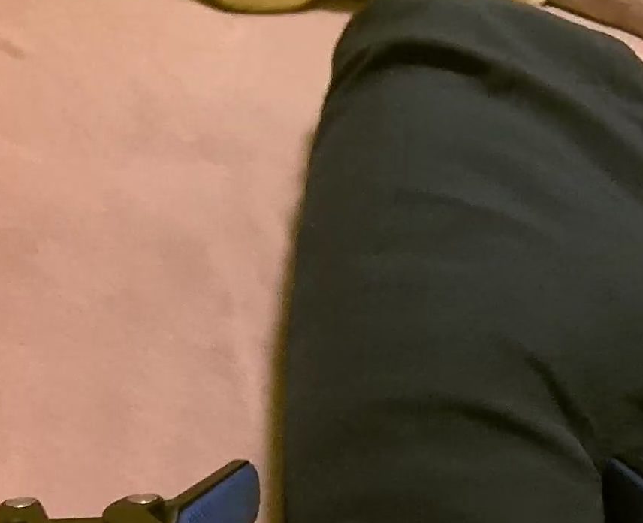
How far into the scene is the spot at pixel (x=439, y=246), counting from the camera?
Looks like 159 millimeters.
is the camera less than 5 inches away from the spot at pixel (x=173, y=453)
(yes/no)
no
